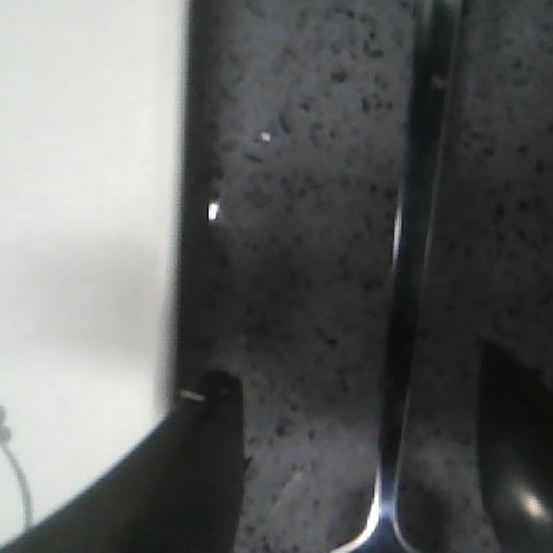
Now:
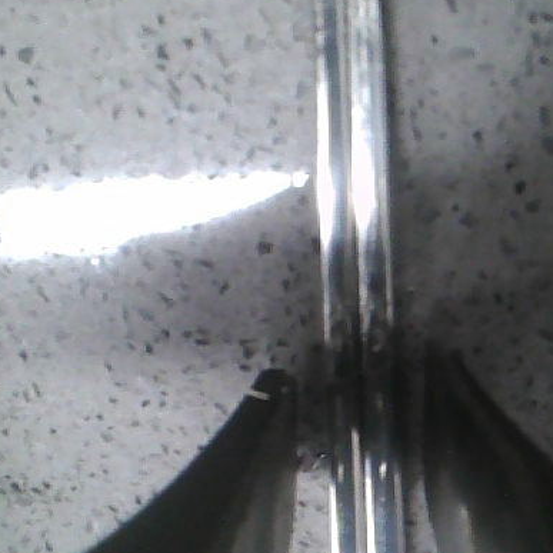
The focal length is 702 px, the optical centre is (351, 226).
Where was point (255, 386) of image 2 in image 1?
on the gripper
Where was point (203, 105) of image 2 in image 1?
[518, 254]
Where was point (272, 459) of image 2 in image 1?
on the gripper
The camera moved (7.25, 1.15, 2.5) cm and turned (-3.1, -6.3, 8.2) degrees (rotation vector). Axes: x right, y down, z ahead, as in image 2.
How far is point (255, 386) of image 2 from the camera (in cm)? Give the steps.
Same point in image 1: it moves with the camera, so can't triangulate
Estimated depth ≈ 10.4 cm
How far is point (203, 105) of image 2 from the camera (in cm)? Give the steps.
Same point in image 1: (518, 254)
Lens distortion: small
Without the rotation = (518, 254) rotated by (3.1, 6.3, -8.2) degrees = (602, 186)
Disparity in x = 602 − 203 = 399 px
Pixels from centre = 602 − 351 = 251 px
Depth = (focal length × move right − pixels from centre × move ahead) ÷ disparity = (702 × 7.25 − 251 × 2.5) ÷ 399 = (5089.5 − 627.5) ÷ 399 = 4462 ÷ 399 = 11.2 cm
